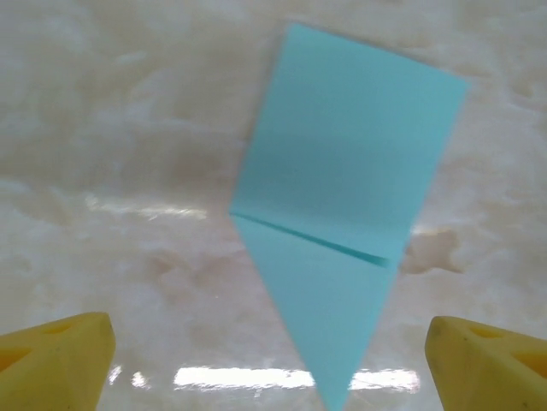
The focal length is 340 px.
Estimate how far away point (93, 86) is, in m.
0.168
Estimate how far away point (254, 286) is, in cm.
18.1
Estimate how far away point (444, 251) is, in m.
0.192
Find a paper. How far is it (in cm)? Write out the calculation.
Location: (357, 117)
Endpoints: (238, 183), (403, 247)
Apparent size = √((403 − 238)² + (247 − 183)²) = 177 px
True size ≈ 9.9 cm
Depth = focal length × true size ÷ apparent size = 340 × 9.9 ÷ 177 = 19.0 cm
